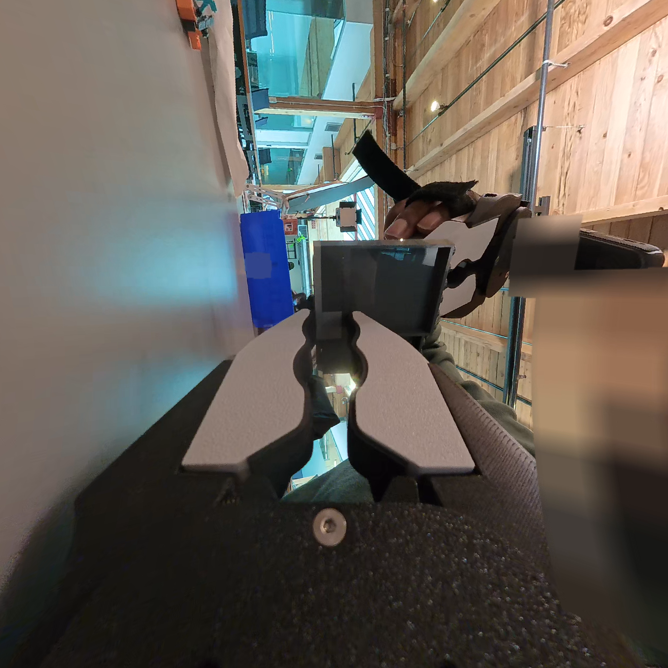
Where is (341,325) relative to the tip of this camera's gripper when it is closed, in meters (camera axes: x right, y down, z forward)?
(0.005, 0.005, 0.000)

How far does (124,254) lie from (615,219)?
9.480 ft

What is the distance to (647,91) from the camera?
6.352ft

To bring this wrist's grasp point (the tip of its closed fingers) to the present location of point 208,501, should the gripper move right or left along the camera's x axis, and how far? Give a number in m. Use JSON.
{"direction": "left", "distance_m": 0.024}

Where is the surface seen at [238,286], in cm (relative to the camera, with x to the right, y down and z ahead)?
(-15.0, -7.4, 44.0)

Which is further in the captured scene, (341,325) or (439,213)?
(439,213)

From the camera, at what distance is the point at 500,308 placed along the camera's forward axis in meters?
3.413

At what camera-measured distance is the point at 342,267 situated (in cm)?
12.6

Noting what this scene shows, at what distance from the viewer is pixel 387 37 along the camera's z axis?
4.658m

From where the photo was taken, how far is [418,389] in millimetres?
84

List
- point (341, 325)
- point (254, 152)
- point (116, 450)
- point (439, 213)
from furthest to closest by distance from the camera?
point (254, 152) → point (439, 213) → point (341, 325) → point (116, 450)

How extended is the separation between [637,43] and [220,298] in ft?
11.274

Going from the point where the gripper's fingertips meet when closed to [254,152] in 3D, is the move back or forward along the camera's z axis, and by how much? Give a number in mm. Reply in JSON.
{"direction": "forward", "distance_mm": 3687}

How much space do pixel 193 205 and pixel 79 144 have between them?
0.141 metres

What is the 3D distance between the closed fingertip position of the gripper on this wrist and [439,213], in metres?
0.110

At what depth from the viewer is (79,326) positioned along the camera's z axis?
76 mm

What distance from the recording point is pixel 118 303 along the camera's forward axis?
96 mm

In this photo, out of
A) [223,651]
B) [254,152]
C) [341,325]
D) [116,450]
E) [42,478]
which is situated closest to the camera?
[223,651]

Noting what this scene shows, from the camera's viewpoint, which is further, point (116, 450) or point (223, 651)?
point (116, 450)

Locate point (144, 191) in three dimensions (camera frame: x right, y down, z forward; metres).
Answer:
(-0.085, -0.064, 0.126)

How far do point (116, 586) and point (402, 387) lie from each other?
0.072 m

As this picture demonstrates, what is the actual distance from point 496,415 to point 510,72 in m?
4.187

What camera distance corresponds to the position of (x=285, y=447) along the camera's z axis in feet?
0.222

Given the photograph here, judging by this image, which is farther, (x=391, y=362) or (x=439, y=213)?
(x=439, y=213)

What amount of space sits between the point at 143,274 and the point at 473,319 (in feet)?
14.134

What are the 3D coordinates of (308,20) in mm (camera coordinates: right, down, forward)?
(-440, -5319, 4753)

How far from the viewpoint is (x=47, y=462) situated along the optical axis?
61 millimetres
